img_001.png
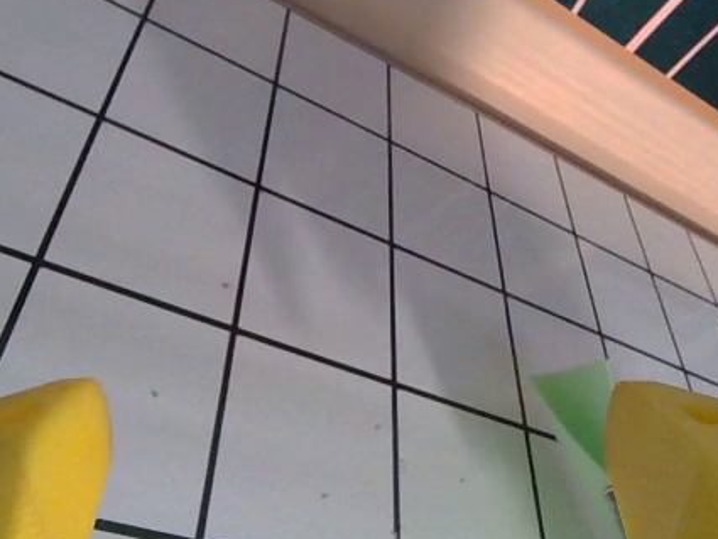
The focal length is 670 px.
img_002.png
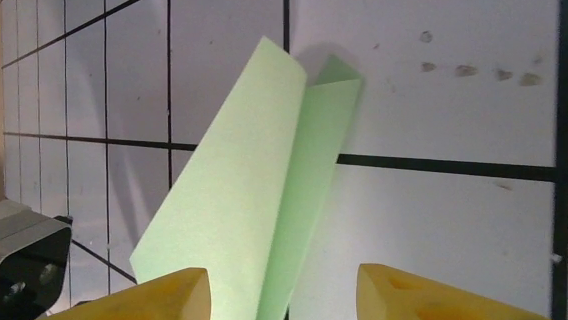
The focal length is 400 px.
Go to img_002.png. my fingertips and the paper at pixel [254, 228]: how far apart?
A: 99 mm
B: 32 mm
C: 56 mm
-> C: 56 mm
